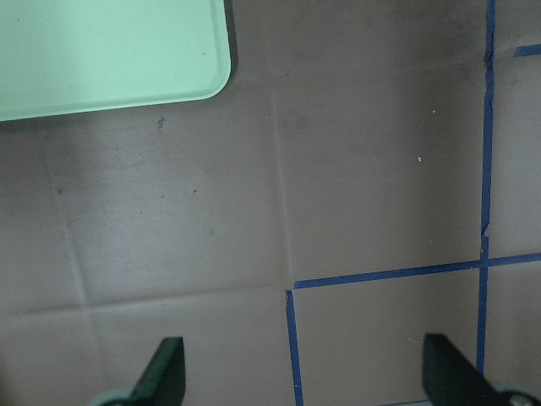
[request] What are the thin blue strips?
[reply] They are strips of blue tape stuck on the surface.
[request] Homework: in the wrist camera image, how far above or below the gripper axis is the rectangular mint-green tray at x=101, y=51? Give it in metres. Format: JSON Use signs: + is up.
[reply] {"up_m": 0.186}
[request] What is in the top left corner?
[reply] It is a mint-green tray with a rounded corner.
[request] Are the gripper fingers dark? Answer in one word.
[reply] Yes
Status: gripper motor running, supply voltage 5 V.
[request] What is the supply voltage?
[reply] 5 V
